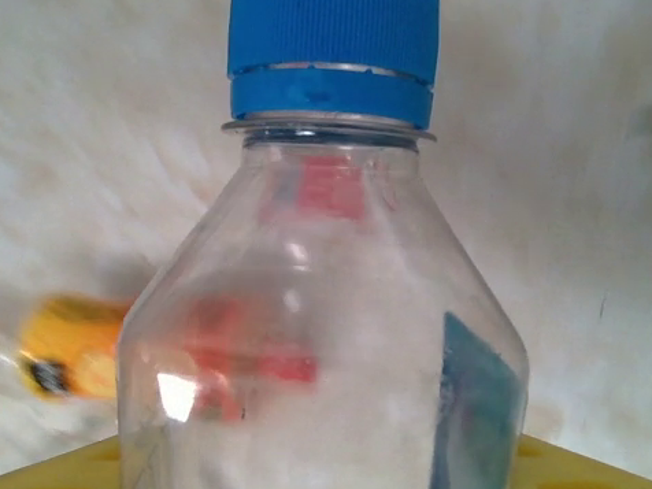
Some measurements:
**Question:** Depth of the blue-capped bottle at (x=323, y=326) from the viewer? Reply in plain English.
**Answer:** From where the picture was taken, the blue-capped bottle at (x=323, y=326) is about 6.4 cm away.

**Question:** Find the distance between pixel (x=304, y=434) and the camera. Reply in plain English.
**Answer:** The range from the camera to pixel (x=304, y=434) is 6.1 cm.

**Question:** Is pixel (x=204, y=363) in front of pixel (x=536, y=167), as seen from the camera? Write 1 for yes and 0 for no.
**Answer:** 1

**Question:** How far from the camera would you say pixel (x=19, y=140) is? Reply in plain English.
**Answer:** The z-distance from the camera to pixel (x=19, y=140) is 39.4 cm.

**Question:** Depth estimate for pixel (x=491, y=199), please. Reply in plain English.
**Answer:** In this image, the depth of pixel (x=491, y=199) is roughly 31.0 cm.

